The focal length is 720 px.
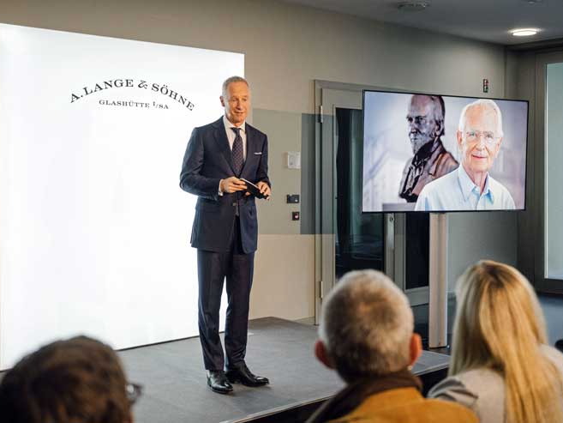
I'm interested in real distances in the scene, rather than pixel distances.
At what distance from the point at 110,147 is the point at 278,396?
1.91 m

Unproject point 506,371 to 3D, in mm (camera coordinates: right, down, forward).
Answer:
(496, 351, 1591)

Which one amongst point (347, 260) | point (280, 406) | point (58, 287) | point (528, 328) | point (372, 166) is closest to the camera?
point (528, 328)

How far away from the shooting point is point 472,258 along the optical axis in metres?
7.82

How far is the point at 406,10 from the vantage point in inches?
247

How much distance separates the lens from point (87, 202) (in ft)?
14.3

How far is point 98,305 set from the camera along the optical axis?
4.42 metres

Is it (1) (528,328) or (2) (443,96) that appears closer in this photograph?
(1) (528,328)

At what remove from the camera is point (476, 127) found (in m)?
5.62

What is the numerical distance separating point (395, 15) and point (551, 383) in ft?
17.5

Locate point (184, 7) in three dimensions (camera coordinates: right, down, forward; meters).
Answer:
(-0.71, -1.49, 5.26)

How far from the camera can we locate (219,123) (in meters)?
3.81

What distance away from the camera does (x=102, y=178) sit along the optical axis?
4.45 m

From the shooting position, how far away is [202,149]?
3.75m

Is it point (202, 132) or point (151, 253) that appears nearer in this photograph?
point (202, 132)

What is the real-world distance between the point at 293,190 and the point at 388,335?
15.7 feet

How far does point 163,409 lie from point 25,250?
132 cm

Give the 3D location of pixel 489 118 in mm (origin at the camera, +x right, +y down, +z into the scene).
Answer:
(1636, -727, 5677)

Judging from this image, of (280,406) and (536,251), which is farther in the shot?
(536,251)

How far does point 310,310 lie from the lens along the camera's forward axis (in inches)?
244

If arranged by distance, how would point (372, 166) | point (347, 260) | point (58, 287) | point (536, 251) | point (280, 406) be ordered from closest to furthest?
point (280, 406)
point (58, 287)
point (372, 166)
point (347, 260)
point (536, 251)

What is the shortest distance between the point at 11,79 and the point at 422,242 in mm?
4516

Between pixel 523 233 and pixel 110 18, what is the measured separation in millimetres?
5392
